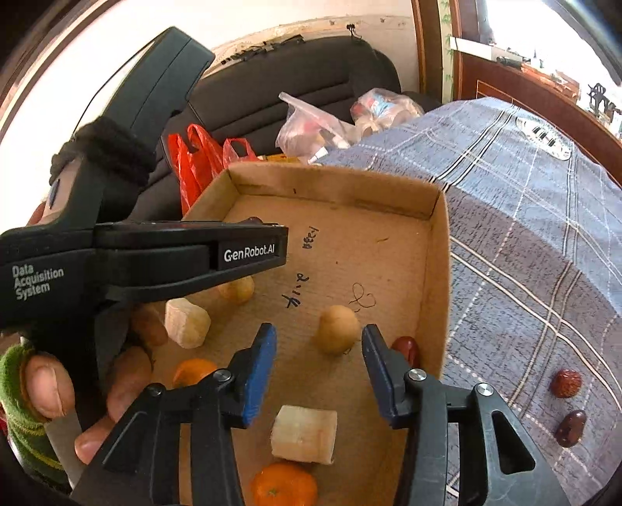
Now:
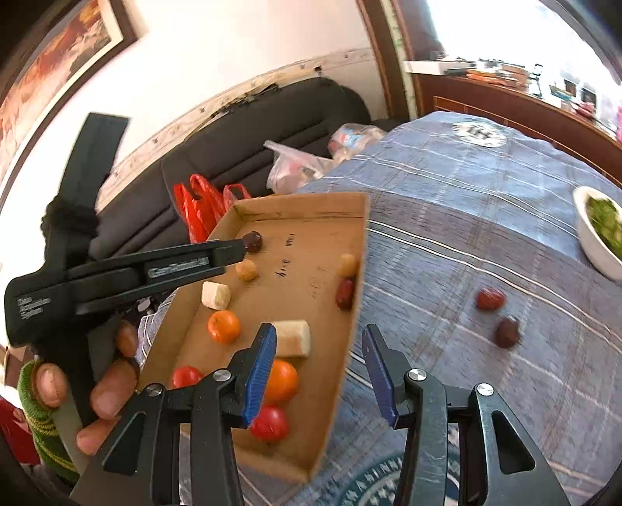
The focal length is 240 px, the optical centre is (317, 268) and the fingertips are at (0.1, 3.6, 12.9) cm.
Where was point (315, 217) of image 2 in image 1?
[349, 205]
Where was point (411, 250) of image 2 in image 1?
[489, 290]
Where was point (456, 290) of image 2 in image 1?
[535, 365]
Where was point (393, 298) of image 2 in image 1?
[462, 368]
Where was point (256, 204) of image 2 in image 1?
[260, 171]
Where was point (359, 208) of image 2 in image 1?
[426, 207]
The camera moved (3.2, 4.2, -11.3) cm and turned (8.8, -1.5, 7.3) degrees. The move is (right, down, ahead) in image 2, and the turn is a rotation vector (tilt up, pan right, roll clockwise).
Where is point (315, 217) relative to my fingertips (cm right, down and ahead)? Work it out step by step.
Same point in image 1: (349, 205)
Lens distortion: small
Corrected for the turn = (349, 205) rotated by (-8.8, 1.5, -7.3) degrees = (349, 239)
Shift in x = 349 − 315 = 34 px
Pixels from centre = 349 − 317 = 32 px
Depth = (focal length × move right − pixels from centre × move ahead) ÷ shift = (240 × 3.2 − 32 × (-11.3)) ÷ 34 = (768 − (-361.6)) ÷ 34 = 1129.6 ÷ 34 = 33.2 cm
Right of the camera = (x − centre x) × depth ÷ focal length = (315 − 317) × 33.2 ÷ 240 = -0.3 cm
Down from the camera = (y − centre y) × depth ÷ focal length = (217 − 268) × 33.2 ÷ 240 = -7.1 cm
From the fingertips = (right, down, depth) − fingertips = (-0.3, -7.1, 33.2) − (0.1, 3.6, 12.9) = (-0.4, -10.7, 20.3) cm
Between the fingers? no
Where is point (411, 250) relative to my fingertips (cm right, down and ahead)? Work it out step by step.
Same point in image 1: (489, 290)
Lens distortion: too large to triangulate
Depth by eye ≈ 25.4 cm
Right of the camera ≈ 10.5 cm
Down from the camera ≈ -2.0 cm
From the fingertips = (right, down, depth) − fingertips = (10.5, -2.0, 25.4) − (0.1, 3.6, 12.9) = (10.4, -5.6, 12.5) cm
Between the fingers? no
